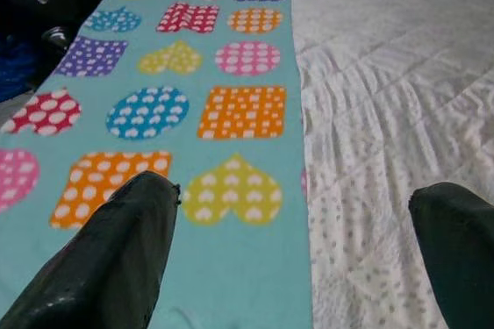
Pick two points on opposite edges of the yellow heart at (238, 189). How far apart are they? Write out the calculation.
Actual size ≈ 12.4 cm
Opposite edges: (187, 189), (280, 189)
Size in the image = 280 − 187 = 93 px
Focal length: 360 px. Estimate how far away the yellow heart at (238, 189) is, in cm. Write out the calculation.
Depth = focal length × actual size / size in the image = 360 × 12.4 / 93 = 48.0 cm
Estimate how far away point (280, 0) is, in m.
0.890
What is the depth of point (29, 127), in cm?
57.6
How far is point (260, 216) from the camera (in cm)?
44.7
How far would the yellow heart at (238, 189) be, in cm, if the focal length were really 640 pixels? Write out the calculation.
Depth = focal length × actual size / size in the image = 640 × 12.4 / 93 = 85.3 cm
